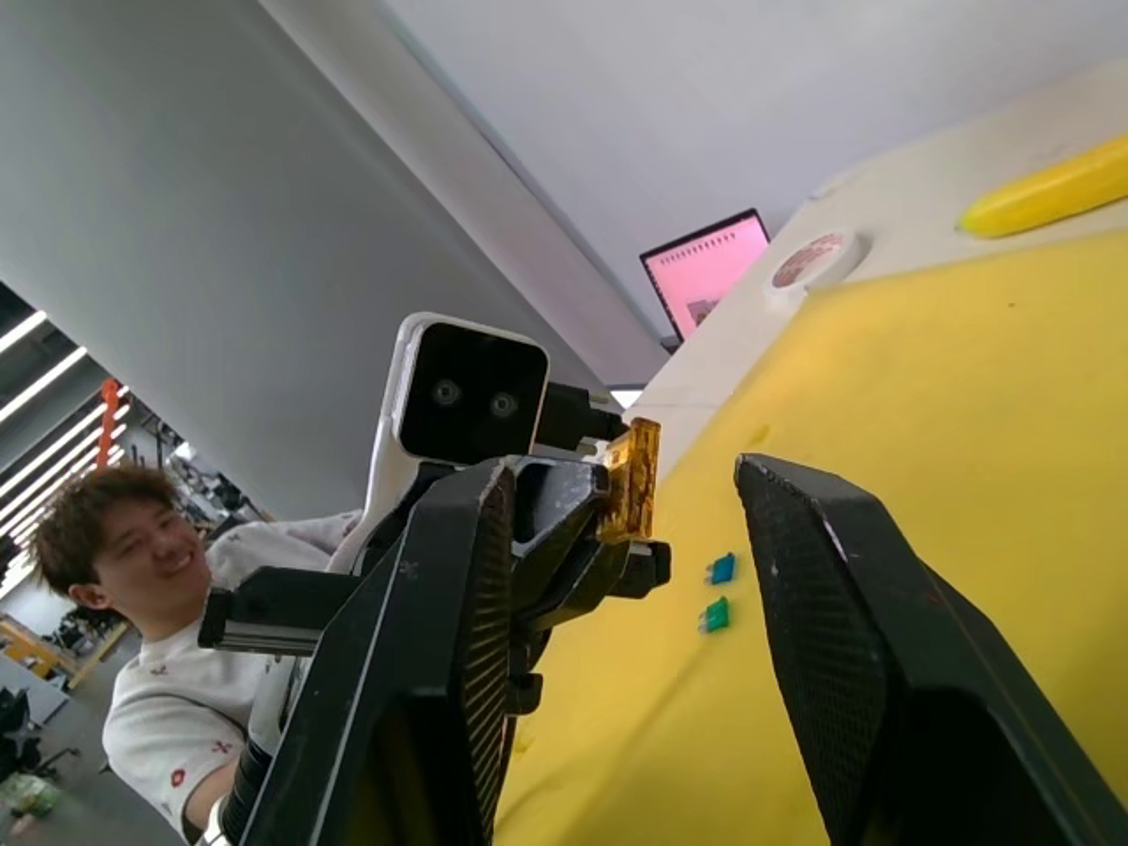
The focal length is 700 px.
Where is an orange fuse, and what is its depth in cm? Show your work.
Pixel: (631, 478)
Edges: (623, 539), (635, 420)
Span in pixels = √((635 - 623)² + (539 - 420)²) = 120 px
Actual span ≈ 1.9 cm
Distance from the camera = focal length × actual span / span in pixels = 700 × 1.9 / 120 = 11.1 cm
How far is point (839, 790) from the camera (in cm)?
7.0
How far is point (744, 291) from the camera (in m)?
0.764
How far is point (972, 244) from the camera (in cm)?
50.8
